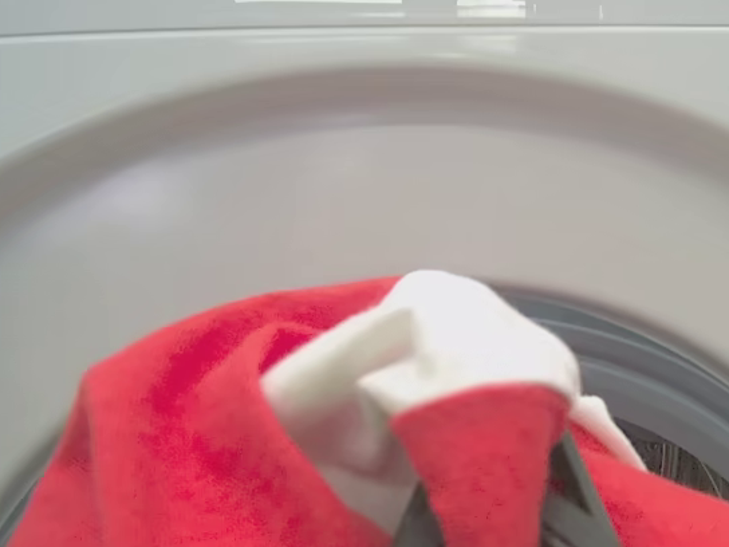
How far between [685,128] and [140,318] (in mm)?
160

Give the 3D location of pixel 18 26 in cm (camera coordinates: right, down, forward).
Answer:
(-8.5, -6.1, 18.5)

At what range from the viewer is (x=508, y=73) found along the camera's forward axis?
0.574 feet

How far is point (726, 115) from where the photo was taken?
169 millimetres

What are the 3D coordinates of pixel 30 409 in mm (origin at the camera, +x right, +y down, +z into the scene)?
(-90, 38, 198)

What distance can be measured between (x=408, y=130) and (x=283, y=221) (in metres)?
0.042

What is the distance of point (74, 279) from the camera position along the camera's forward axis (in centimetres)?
19.4

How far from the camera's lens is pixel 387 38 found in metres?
0.177

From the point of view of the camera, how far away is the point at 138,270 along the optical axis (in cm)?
19.2

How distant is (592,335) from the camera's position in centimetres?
18.2

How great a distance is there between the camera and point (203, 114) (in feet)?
0.606

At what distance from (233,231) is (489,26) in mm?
88

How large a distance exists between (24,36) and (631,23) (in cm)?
15.6

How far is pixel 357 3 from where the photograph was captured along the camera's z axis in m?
0.177

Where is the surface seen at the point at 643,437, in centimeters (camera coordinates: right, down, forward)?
(8.6, 5.2, 19.0)

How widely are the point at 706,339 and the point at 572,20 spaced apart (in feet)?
0.332

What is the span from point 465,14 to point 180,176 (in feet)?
0.286

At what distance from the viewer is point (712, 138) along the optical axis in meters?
0.172
